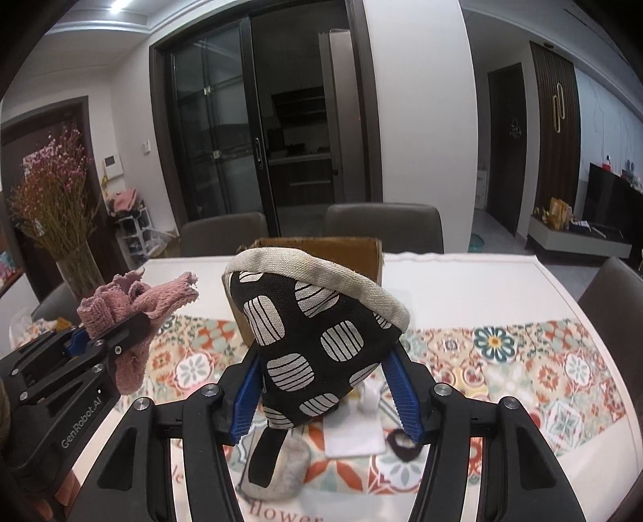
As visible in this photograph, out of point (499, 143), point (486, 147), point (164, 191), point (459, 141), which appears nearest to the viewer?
point (459, 141)

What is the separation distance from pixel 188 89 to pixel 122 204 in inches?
40.38

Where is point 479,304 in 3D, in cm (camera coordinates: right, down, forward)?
(33.1, 6.0, 45.7)

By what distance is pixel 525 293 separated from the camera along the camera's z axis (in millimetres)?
458

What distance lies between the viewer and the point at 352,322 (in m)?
0.093

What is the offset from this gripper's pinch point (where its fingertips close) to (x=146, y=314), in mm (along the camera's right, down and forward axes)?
(-123, -11, 6)

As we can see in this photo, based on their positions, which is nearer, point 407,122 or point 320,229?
point 407,122

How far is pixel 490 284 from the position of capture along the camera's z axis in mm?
507

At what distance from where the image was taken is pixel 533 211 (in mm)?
1826

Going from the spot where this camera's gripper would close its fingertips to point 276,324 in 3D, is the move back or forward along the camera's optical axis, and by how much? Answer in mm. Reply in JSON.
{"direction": "back", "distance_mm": 38}

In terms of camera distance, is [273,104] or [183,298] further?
[273,104]

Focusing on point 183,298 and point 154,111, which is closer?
point 183,298

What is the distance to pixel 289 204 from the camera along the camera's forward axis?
11.478 feet

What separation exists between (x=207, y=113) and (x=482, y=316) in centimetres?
188.2

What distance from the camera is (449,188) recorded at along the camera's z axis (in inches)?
50.07

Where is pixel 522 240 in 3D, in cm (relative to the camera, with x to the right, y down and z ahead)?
(219.4, -40.6, 210.3)

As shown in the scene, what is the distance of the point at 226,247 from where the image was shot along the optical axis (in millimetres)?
802

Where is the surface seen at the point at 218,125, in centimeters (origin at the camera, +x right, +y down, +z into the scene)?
(-73.0, -103.2, 135.2)

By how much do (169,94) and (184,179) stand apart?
0.728 metres

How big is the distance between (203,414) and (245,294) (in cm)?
4.8

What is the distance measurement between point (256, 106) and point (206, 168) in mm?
597

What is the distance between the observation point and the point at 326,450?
0.257 meters

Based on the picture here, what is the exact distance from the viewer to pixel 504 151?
2239 millimetres

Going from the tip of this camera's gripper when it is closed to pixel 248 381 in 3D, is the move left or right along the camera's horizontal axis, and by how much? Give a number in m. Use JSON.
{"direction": "left", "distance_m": 0.029}

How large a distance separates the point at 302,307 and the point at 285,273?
0.014 meters

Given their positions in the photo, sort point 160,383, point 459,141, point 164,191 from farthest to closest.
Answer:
point 164,191
point 459,141
point 160,383

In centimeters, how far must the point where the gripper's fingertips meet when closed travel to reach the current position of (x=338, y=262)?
32.9
